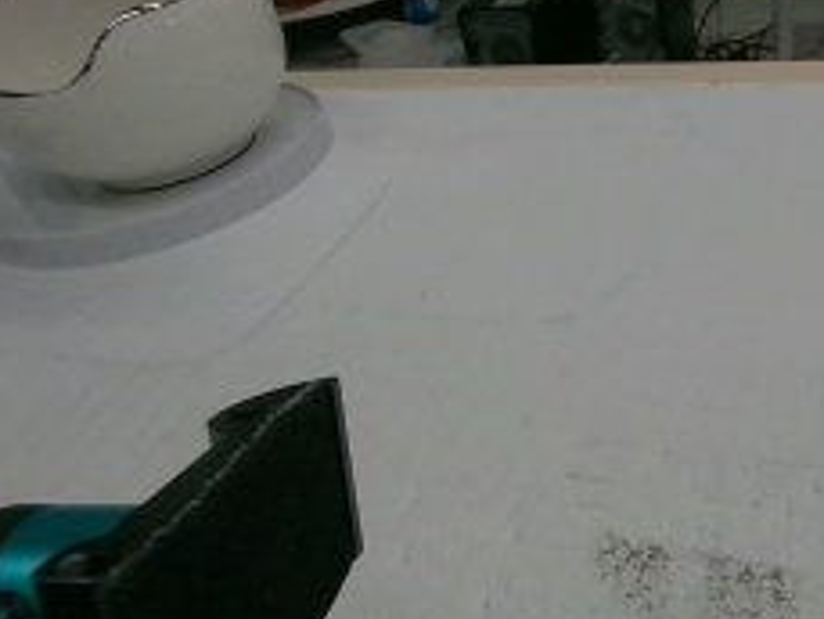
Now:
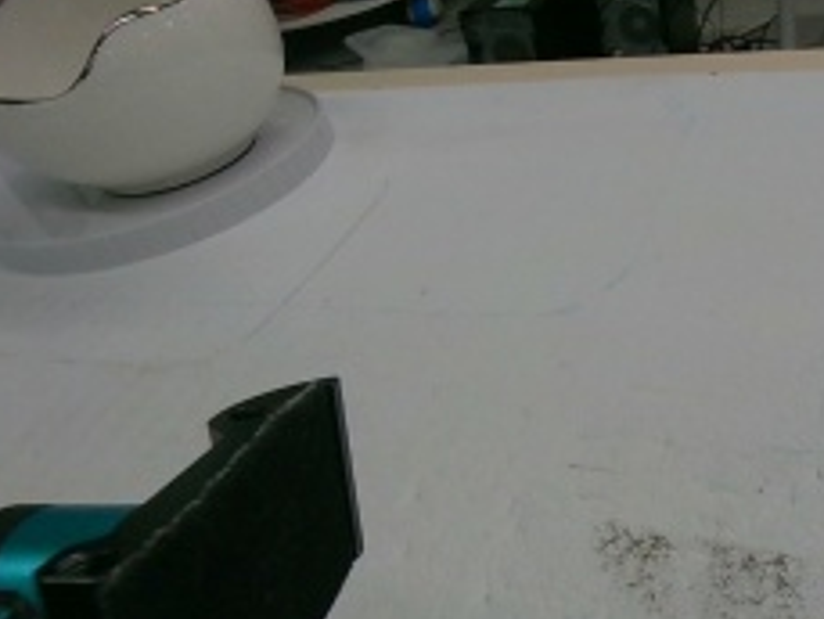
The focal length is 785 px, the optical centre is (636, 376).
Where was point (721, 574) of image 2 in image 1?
[718, 585]
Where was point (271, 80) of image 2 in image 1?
[273, 79]
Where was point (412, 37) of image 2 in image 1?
[408, 33]
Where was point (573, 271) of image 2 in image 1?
[573, 279]
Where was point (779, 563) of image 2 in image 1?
[775, 576]
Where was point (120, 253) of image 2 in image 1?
[117, 249]
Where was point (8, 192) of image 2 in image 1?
[4, 184]
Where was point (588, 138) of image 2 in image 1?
[589, 145]
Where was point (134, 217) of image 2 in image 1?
[132, 213]
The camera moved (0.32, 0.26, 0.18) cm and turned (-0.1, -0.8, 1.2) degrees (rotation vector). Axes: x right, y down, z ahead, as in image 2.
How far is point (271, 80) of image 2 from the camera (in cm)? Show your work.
Same point in image 1: (273, 79)
Lens distortion: small
Without the rotation = (273, 79) rotated by (0.1, 0.8, -1.2) degrees = (280, 87)
Parallax in x = 280 - 271 = 9 px, too small to triangulate
Estimated depth ~ 36.0 cm
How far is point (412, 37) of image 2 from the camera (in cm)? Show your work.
Same point in image 1: (408, 33)
Lens distortion: small
Without the rotation = (408, 33) rotated by (0.1, 0.8, -1.2) degrees = (413, 37)
Parallax in x = 413 - 412 = 1 px, too small to triangulate
Estimated depth ~ 260.7 cm
